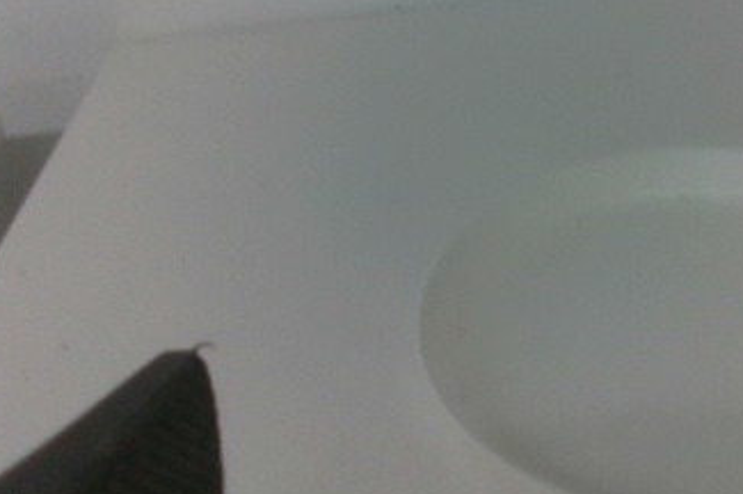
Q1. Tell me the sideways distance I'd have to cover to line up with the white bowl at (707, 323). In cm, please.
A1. Right 6.6 centimetres

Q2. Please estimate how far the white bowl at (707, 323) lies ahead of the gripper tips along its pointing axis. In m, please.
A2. 0.205 metres

